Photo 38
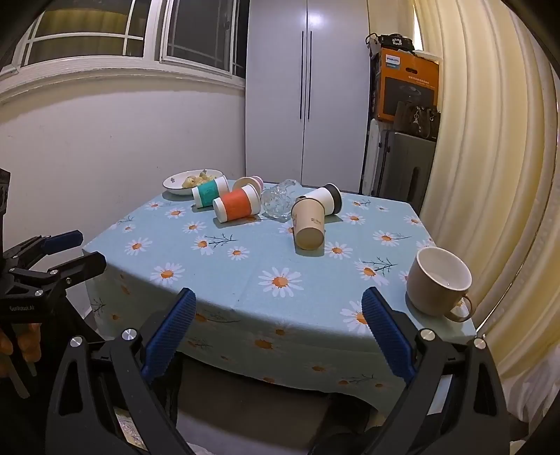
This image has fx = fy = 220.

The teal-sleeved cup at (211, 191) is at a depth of 51 cm.
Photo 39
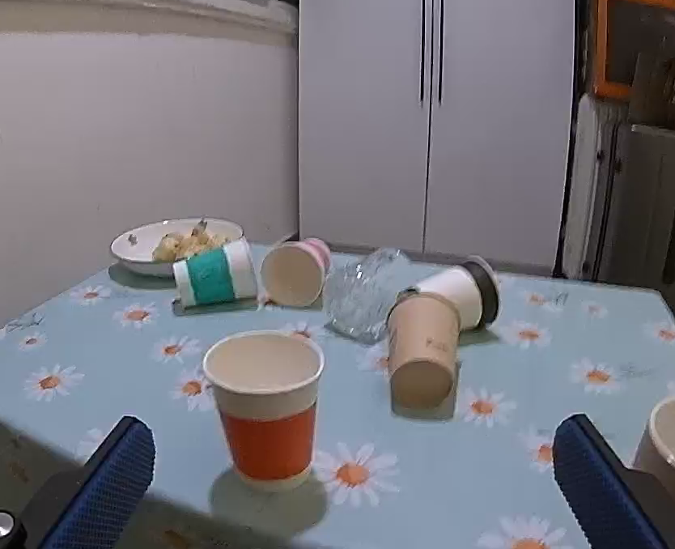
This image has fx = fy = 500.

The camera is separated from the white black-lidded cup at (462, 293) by 49 cm.
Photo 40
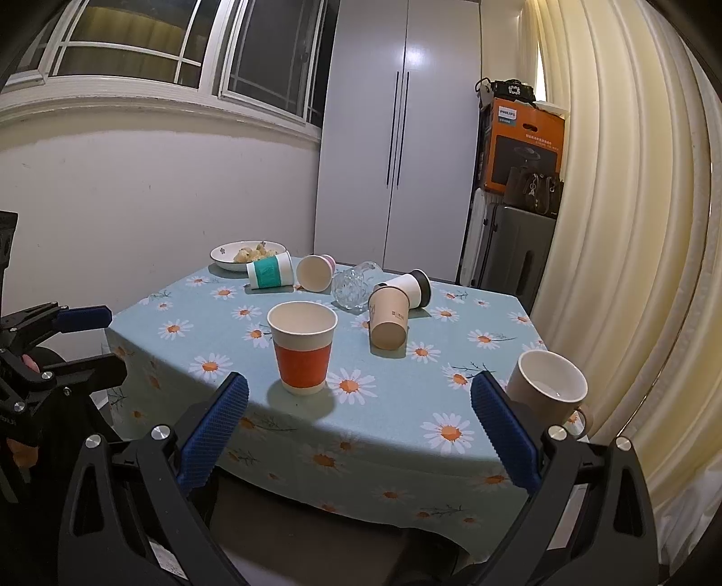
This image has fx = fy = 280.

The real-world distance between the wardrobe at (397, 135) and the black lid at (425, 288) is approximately 144 cm.
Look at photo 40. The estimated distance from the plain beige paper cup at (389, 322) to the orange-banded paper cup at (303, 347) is 15 cm.
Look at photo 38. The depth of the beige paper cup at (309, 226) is 36 cm.
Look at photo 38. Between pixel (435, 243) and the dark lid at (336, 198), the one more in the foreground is the dark lid at (336, 198).
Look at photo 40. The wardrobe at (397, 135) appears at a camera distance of 151 cm.
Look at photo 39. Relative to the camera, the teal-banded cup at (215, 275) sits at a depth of 56 cm.
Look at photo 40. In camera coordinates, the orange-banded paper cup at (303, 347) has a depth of 27 cm.
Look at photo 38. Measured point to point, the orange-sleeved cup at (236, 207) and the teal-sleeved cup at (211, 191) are 11 cm apart.
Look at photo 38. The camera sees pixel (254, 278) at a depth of 32 cm.
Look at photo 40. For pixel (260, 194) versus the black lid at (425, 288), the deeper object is pixel (260, 194).
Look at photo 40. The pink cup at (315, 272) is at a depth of 56 cm.
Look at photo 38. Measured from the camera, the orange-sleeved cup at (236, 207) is 45 cm away.
